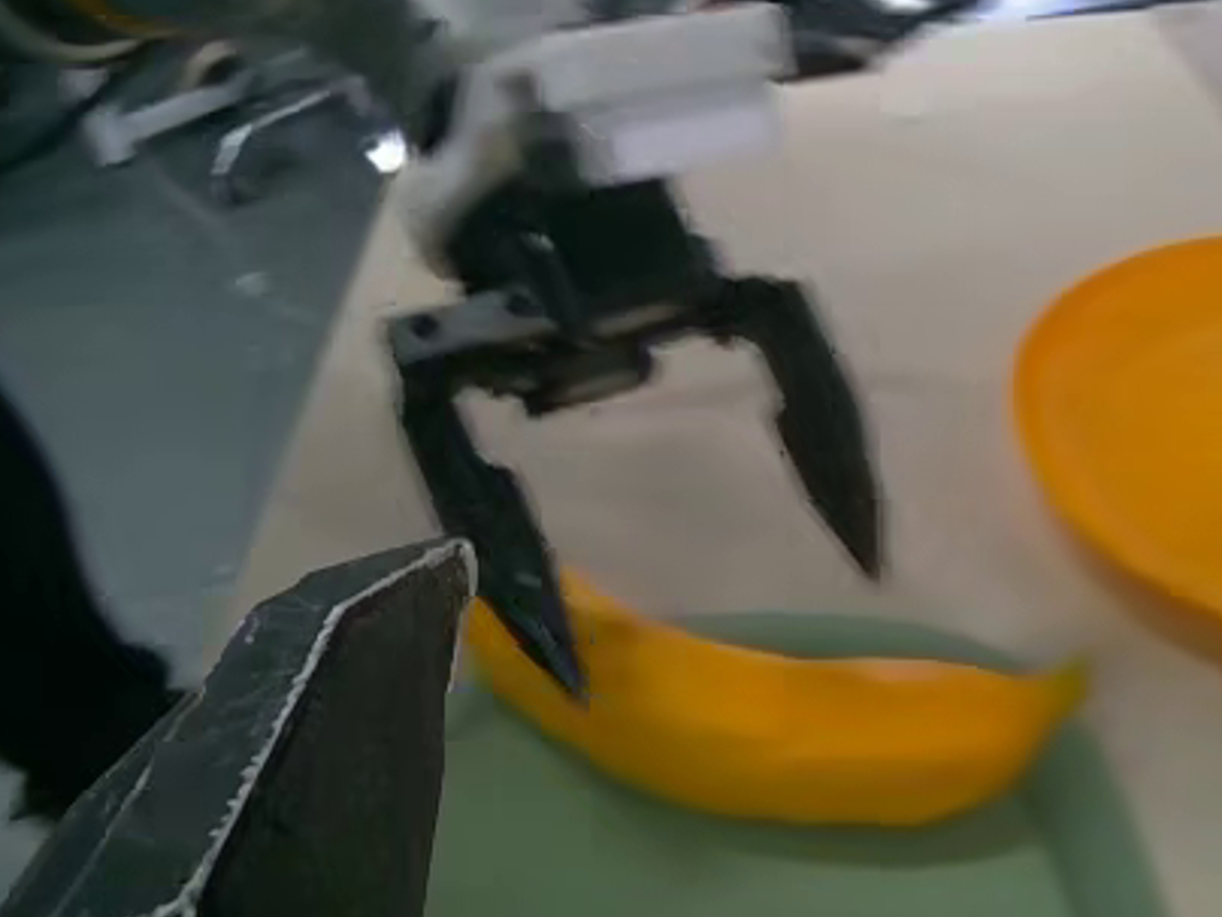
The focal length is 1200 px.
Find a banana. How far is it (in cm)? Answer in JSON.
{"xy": [727, 730], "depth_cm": 26.7}
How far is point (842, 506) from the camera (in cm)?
29.8
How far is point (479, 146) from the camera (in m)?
0.249
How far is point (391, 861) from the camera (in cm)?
8.0
